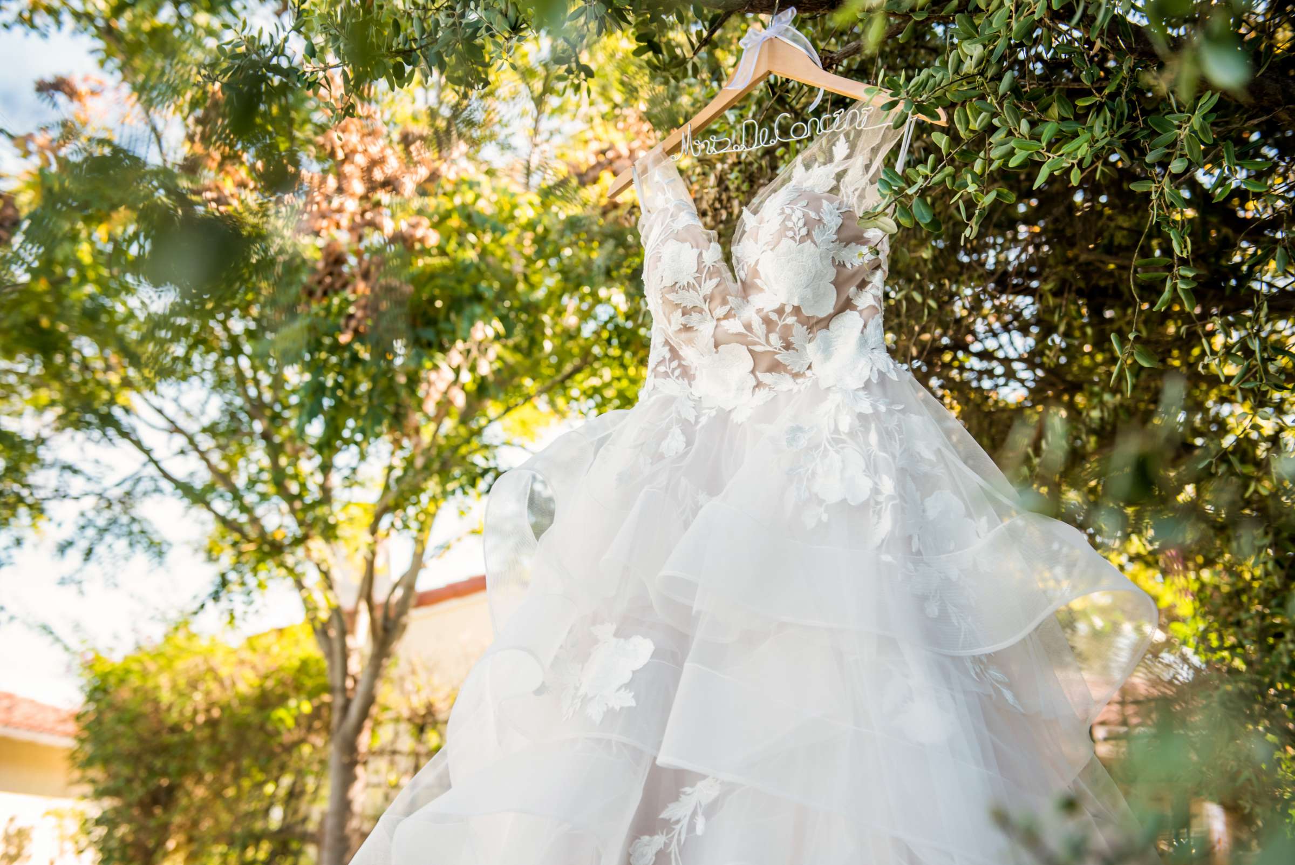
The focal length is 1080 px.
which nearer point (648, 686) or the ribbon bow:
point (648, 686)
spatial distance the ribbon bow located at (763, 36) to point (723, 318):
1.2 ft
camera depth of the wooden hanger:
4.4 ft
